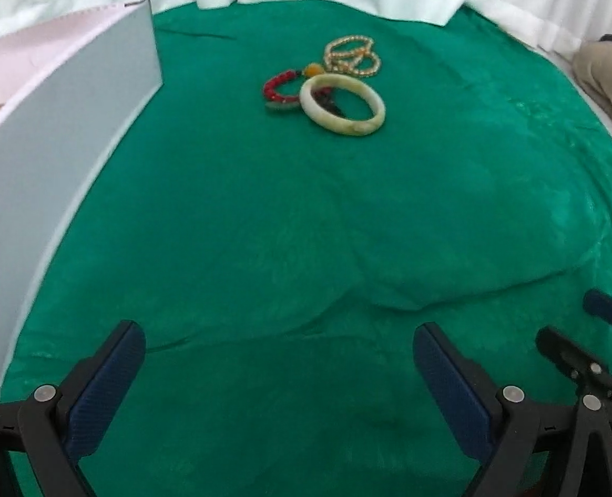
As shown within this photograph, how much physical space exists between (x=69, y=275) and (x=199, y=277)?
8.9 centimetres

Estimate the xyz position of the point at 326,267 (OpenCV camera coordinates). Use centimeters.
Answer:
(1.2, 1.1, 18.7)

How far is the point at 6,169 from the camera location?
0.400 feet

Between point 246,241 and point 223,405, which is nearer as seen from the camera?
point 223,405

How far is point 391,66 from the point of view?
334 millimetres

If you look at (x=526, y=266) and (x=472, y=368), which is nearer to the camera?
(x=472, y=368)

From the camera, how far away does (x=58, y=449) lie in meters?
0.041

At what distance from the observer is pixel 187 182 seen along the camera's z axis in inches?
8.41

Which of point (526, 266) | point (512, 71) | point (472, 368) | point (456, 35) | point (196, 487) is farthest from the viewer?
point (456, 35)

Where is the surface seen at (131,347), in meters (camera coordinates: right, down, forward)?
(-0.057, 0.033, 0.092)

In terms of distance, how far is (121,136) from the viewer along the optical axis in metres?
0.234

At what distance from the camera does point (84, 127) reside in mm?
187

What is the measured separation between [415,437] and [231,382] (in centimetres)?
9.9

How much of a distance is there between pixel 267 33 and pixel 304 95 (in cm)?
19.4

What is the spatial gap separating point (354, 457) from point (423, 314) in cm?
8.8

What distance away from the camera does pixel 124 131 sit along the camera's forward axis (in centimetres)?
23.8

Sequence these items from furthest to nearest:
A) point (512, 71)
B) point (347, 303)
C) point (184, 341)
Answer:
point (512, 71)
point (347, 303)
point (184, 341)

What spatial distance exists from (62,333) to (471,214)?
0.288 meters

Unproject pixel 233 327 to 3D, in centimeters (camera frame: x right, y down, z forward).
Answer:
(-3.7, 4.1, 16.2)

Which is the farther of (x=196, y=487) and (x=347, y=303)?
(x=347, y=303)

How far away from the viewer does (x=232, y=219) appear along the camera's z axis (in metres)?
0.200

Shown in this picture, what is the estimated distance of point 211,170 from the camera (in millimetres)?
221

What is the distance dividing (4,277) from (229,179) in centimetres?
16.8
